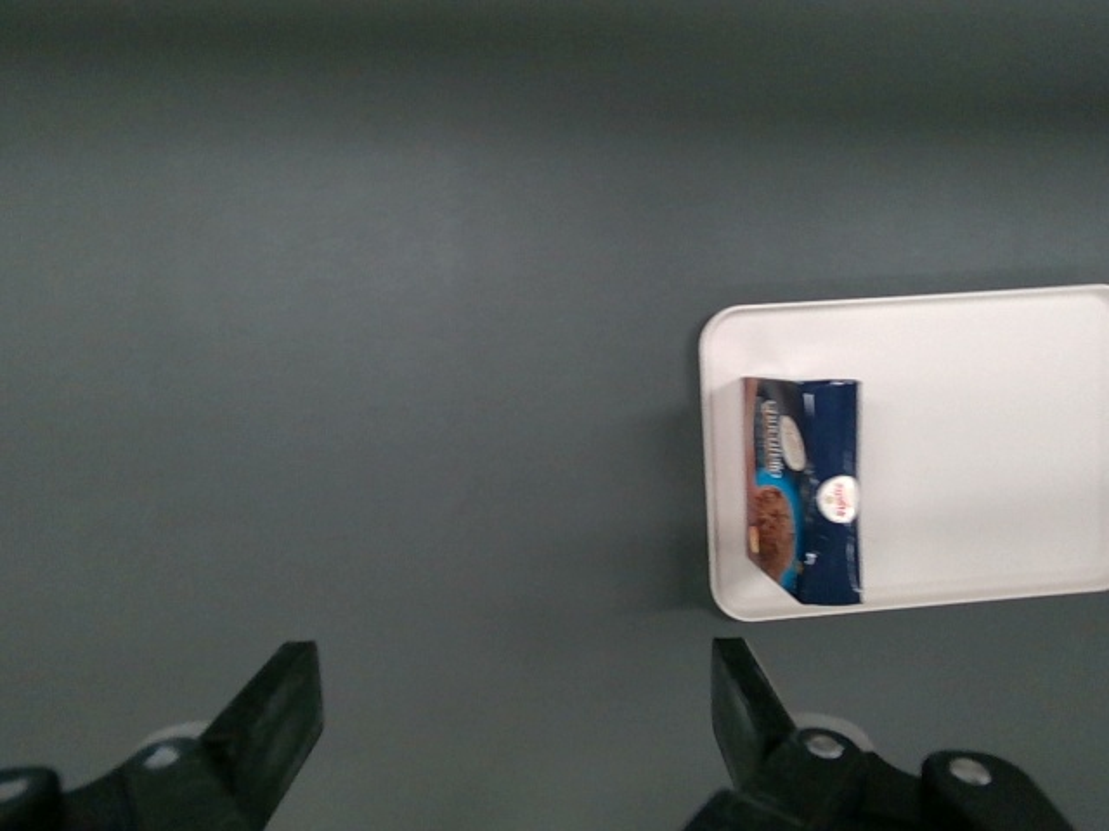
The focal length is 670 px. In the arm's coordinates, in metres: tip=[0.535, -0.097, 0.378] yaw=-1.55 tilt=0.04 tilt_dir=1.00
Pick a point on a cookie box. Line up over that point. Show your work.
Cookie box: pixel (808, 492)
Spot straight below the gripper: (554, 431)
Error right in the picture ~ 0.148 m
Error up in the picture ~ -0.019 m
Picture right, in the arm's axes = (cos(yaw), sin(yaw)) = (cos(-1.55), sin(-1.55)) = (0.021, -1.000)
Picture up, in the arm's axes = (-sin(yaw), cos(yaw)) = (1.000, 0.021)
Move = error right * picture right + error up * picture up = 0.148 * (0.021, -1.000) + (-0.019) * (1.000, 0.021) = (-0.016, -0.148) m
Target = tip + move = (0.535, -0.097) + (-0.016, -0.148) = (0.519, -0.245) m
Distance to move = sqrt((-0.016)**2 + (-0.148)**2) = 0.149 m
Already lined up (within 0.02 m)? 0.149 >= 0.02, so no
